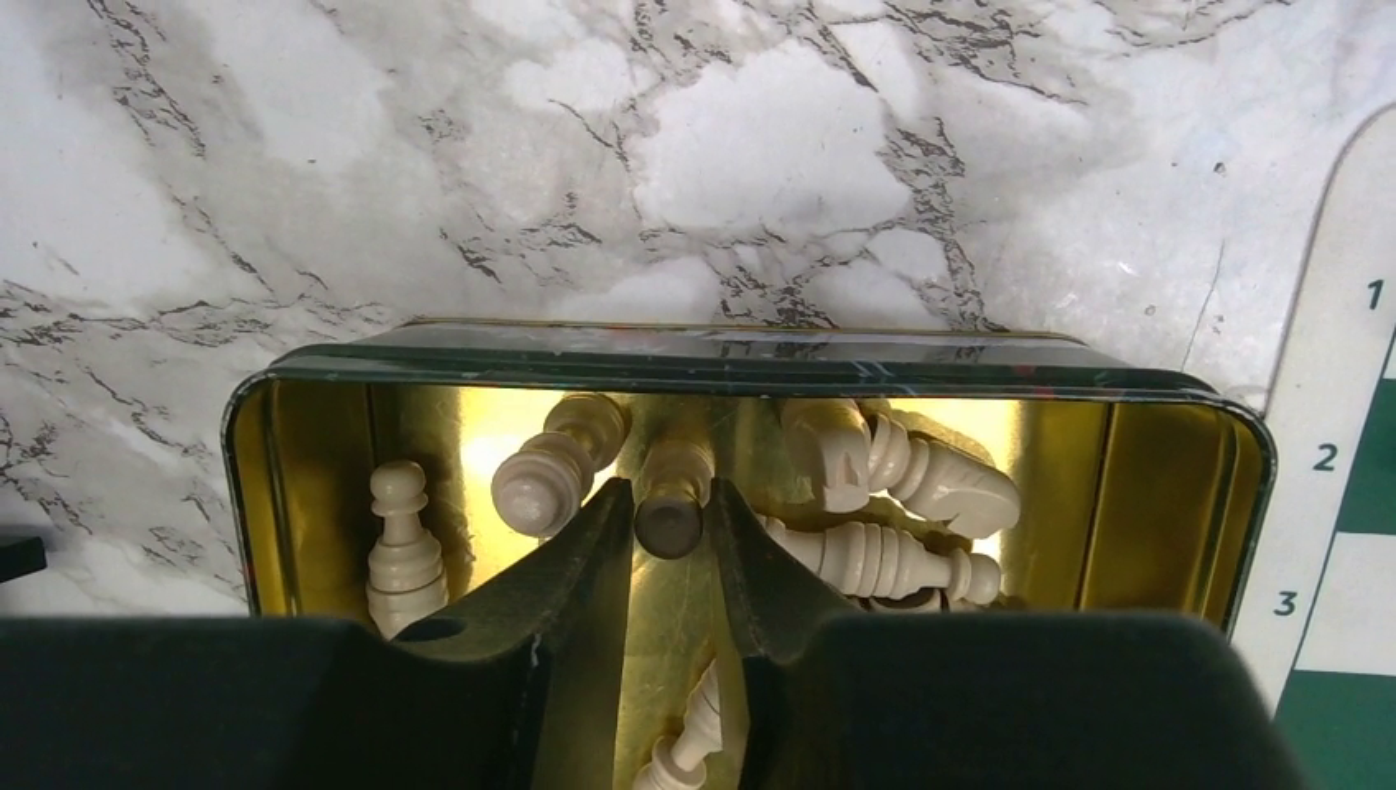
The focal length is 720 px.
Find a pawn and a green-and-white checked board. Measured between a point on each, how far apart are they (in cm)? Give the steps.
Pawn: pixel (404, 558), depth ≈ 15.8 cm
Green-and-white checked board: pixel (1316, 621), depth ≈ 17.2 cm
Offset in the image plane ≈ 21.6 cm
Depth offset = 17.2 - 15.8 = 1.4 cm
Total distance = √(offset in the image plane² + depth offset²) = √(21.6² + 1.4²) = 21.6 cm
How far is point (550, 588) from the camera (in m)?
0.088
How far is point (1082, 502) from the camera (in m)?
0.164
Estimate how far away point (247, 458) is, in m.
0.119
